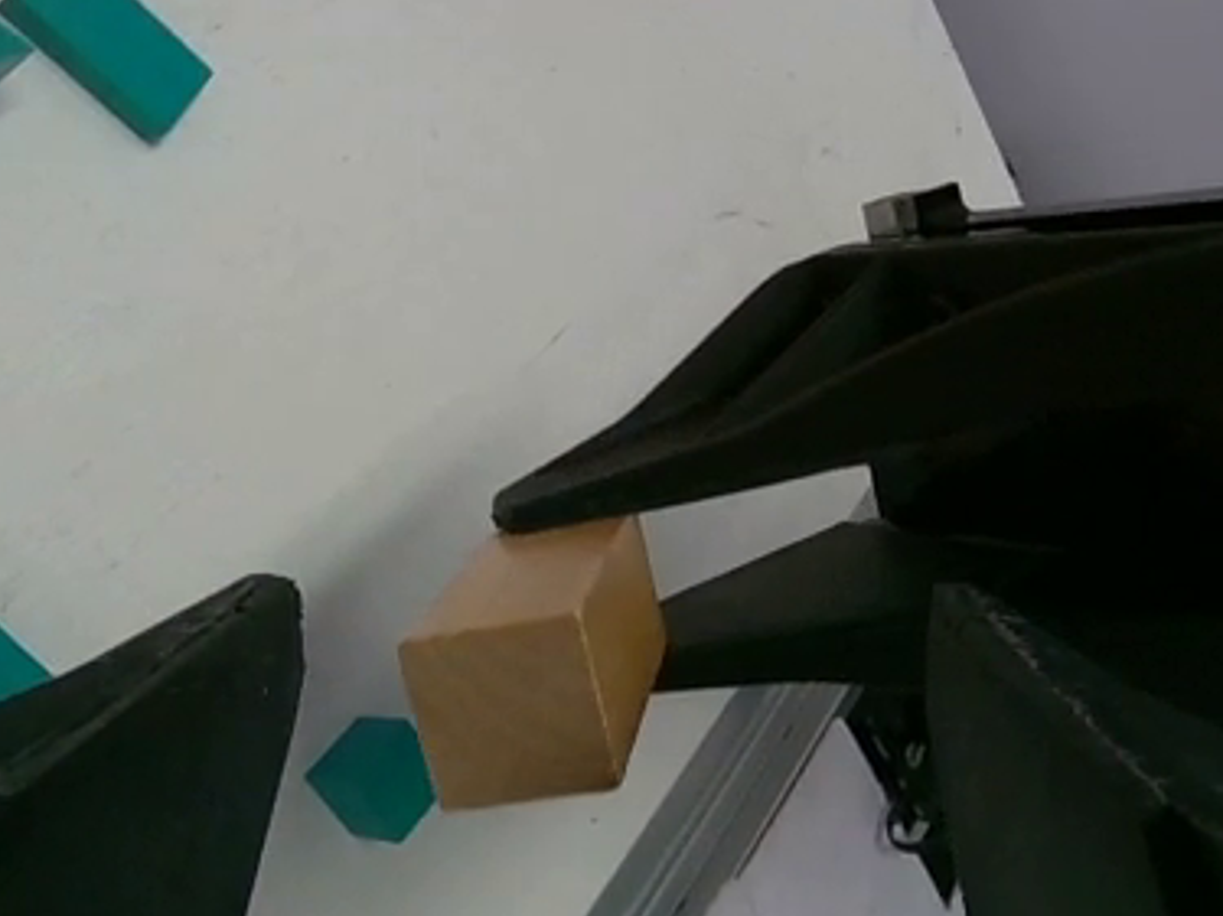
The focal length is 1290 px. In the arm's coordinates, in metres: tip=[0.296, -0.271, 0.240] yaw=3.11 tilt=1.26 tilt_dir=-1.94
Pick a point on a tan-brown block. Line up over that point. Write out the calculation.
Tan-brown block: at (536, 656)
Where the gripper would land: (546, 616)
Offset right in the picture ≈ 0.001 m
Offset up in the picture ≈ -0.004 m
Picture right, in the arm's axes = (cos(yaw), sin(yaw)) = (cos(3.11), sin(3.11)) = (-1.000, 0.032)
Picture up, in the arm's axes = (-sin(yaw), cos(yaw)) = (-0.032, -1.000)
Move = offset right × picture right + offset up × picture up = 0.001 × (-1.000, 0.032) + (-0.004) × (-0.032, -1.000) = (-0.001, 0.004) m
New position = tip + move = (0.296, -0.271) + (-0.001, 0.004) = (0.295, -0.267) m
Length of the move = √((-0.001)² + 0.004²) = 0.004 m
Lined up already (within 0.02 m)? 0.004 < 0.02, so yes
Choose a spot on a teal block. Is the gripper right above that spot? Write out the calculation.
Teal block: at (73, 11)
Where the gripper would land: (546, 616)
Offset right in the picture ≈ 0.003 m
Offset up in the picture ≈ 0.171 m
Picture right, in the arm's axes = (cos(yaw), sin(yaw)) = (cos(3.11), sin(3.11)) = (-1.000, 0.032)
Picture up, in the arm's axes = (-sin(yaw), cos(yaw)) = (-0.032, -1.000)
Move = offset right × picture right + offset up × picture up = 0.003 × (-1.000, 0.032) + 0.171 × (-0.032, -1.000) = (-0.008, -0.171) m
New position = tip + move = (0.296, -0.271) + (-0.008, -0.171) = (0.288, -0.442) m
Length of the move = √((-0.008)² + (-0.171)²) = 0.171 m
Lined up (within 0.02 m)? 0.171 ≥ 0.02, so no
